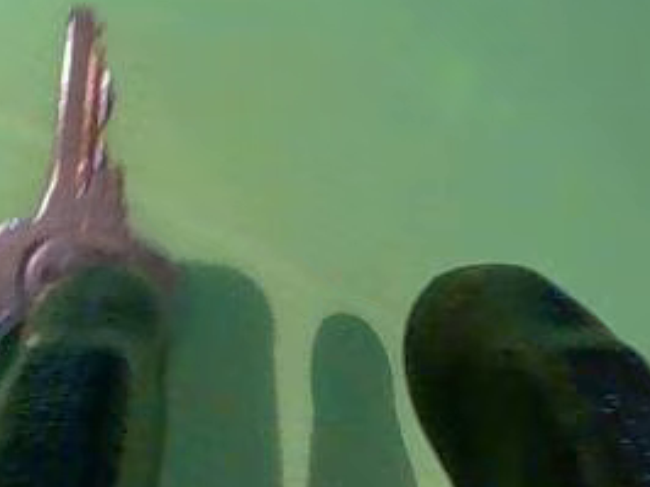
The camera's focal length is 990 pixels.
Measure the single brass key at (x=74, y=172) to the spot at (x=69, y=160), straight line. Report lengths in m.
Looks like 0.002 m.
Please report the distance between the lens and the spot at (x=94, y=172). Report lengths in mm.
Approximately 133 mm.
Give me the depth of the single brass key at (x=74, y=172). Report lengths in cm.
13.2 cm from the camera.
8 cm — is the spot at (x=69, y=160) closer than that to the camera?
no
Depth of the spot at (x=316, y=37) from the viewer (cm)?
That's 16.4 cm.
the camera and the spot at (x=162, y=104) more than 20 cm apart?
no
